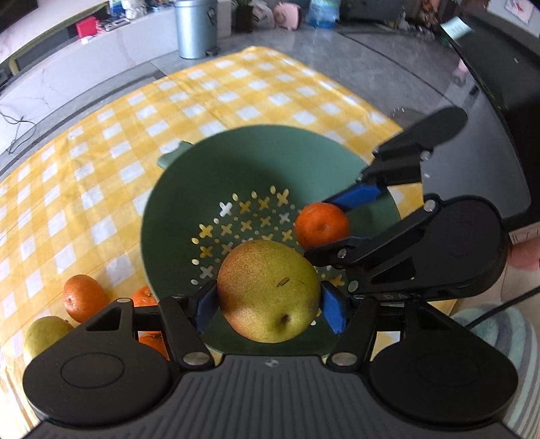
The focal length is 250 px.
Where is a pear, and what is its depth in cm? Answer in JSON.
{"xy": [269, 288], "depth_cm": 11.9}
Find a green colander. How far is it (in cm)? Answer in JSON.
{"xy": [233, 188], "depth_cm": 25.8}
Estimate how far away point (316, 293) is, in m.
0.13
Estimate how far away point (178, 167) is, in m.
0.19
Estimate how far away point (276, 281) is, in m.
0.12
